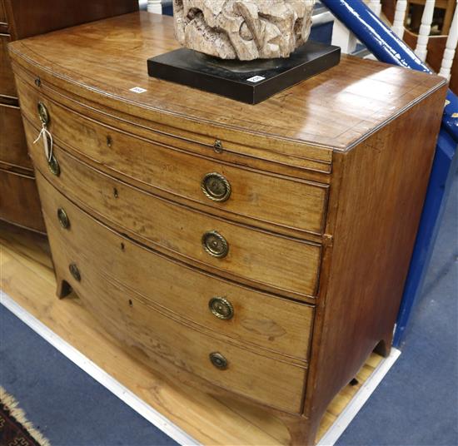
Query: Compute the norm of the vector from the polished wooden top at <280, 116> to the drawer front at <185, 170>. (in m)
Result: Around 0.241 m.
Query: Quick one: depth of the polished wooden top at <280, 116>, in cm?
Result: Its depth is about 166.2 cm.
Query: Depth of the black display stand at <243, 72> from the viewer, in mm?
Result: Maybe 1756 mm.
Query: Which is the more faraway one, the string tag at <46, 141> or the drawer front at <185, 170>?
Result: The string tag, it's more distant.
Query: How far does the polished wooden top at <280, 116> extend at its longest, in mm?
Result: Somewhere around 956 mm.
